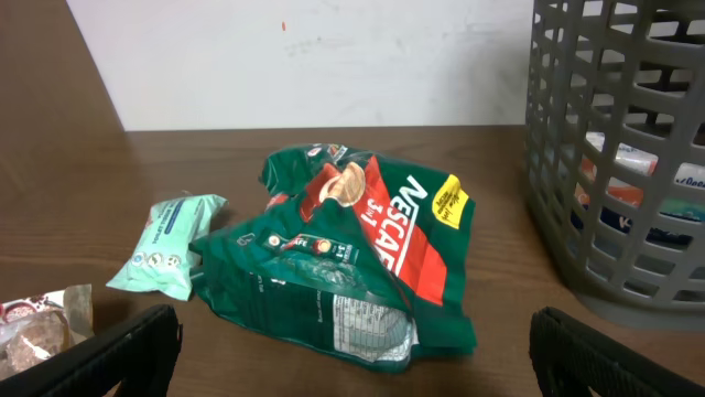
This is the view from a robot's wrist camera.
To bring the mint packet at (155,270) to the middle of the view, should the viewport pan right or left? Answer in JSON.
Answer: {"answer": "left"}
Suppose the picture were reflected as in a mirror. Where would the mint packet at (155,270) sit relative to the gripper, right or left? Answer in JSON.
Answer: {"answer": "right"}
